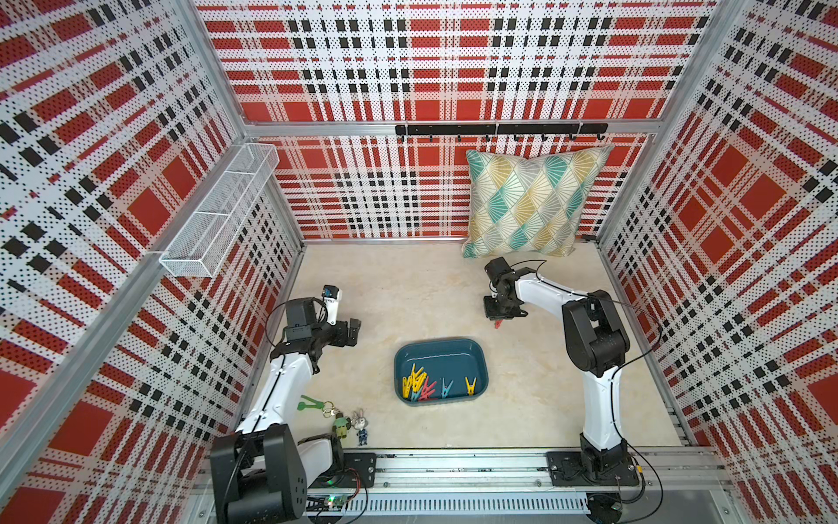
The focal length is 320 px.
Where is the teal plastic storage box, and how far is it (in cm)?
(465, 357), 93.3 cm
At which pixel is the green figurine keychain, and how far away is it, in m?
(343, 423), 0.807 m
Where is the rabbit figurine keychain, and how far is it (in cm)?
(360, 423), 79.8 cm
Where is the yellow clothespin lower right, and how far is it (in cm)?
(470, 387), 86.6 cm
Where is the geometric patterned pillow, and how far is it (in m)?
(533, 205), 0.956 m
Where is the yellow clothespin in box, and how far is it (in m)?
(414, 381), 0.867 m
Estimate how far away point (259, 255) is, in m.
1.031
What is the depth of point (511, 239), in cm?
105.5
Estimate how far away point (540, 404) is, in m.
0.857
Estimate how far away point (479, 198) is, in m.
0.990
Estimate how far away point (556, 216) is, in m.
1.000
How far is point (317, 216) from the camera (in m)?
1.211
